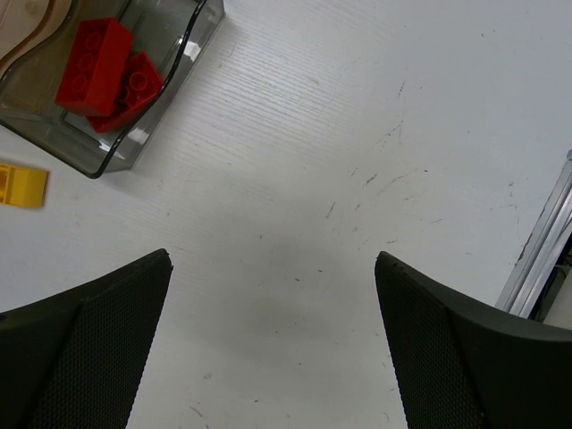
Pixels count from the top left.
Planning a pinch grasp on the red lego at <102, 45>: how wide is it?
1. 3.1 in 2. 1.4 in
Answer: 2
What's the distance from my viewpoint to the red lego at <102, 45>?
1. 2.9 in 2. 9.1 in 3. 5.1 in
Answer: 2
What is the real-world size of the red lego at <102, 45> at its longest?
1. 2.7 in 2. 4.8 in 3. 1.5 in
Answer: 1
